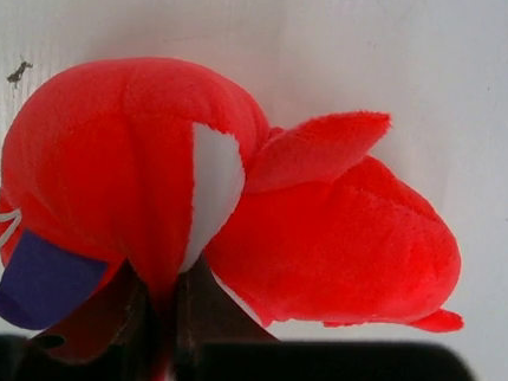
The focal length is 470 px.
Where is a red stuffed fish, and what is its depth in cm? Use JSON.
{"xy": [144, 162], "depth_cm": 11.5}
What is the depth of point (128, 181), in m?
0.116
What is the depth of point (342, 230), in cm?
14.4
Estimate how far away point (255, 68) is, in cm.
19.3
